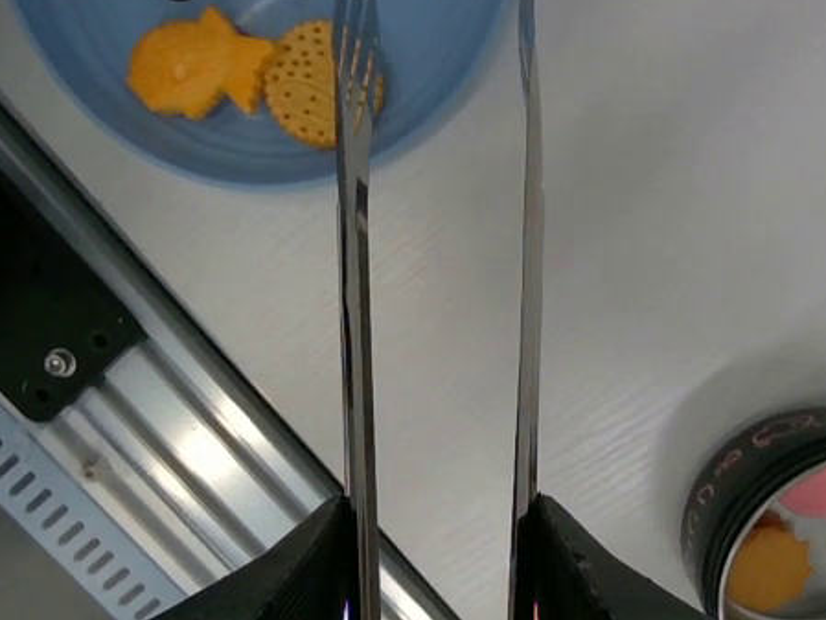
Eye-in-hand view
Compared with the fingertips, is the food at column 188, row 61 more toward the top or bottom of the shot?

The food at column 188, row 61 is closer to the top edge than the fingertips.

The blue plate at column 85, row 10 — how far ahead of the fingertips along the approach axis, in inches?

Still 8.8 in.

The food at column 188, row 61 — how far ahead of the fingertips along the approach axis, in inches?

Still 7.8 in.

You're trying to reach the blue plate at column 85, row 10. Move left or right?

Left, no doubt.

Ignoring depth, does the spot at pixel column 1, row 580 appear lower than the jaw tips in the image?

Yes.

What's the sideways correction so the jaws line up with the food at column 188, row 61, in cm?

Should be 9.9 cm to the left.

